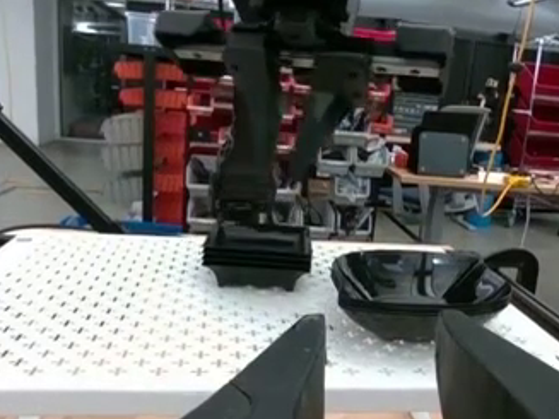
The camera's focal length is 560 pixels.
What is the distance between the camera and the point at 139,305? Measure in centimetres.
Somewhere near 28.8 cm.
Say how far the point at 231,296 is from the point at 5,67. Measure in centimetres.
I'd say 486.8 cm.
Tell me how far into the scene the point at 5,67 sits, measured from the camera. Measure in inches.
The point at 5,67 sits about 179.0 in away.
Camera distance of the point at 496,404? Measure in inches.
It's 2.9 in away.
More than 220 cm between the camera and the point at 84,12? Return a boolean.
true
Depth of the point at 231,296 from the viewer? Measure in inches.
Estimated at 12.2 in.
